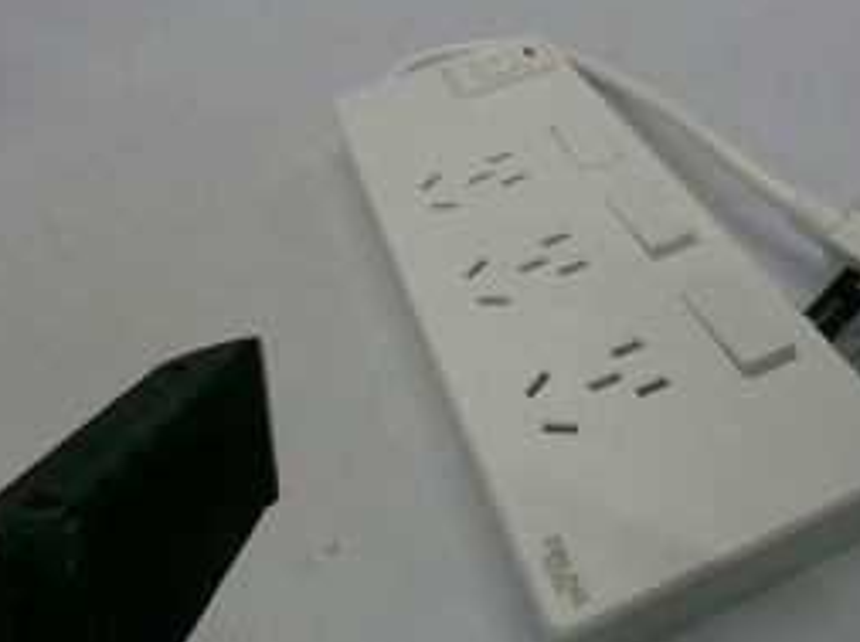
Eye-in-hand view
If you faced the camera, which of your ears, right or left, would be farther from the power strip?
A: left
B: right
B
Using the usual image convention with the origin at the top-left corner, which has a greater row index: the switch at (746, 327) or the power strip?
A: the power strip
B: the switch
A
